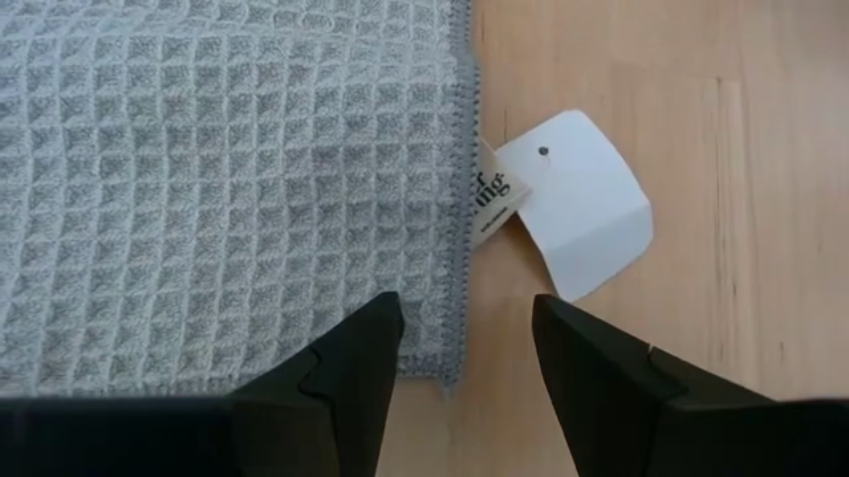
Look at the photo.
> Edge to edge, how wide is the white tag @ [585, 212]? Answer in a sentence.
I'd put it at 3.4 cm.
> Please determine how far apart the grey-blue waffle-weave towel @ [240, 134] and the white tag @ [585, 212] are. Tell me briefly.
About 9.3 cm apart.
> What is the distance between the camera and the grey-blue waffle-weave towel? Answer in a sentence.
The camera is 10.5 cm from the grey-blue waffle-weave towel.
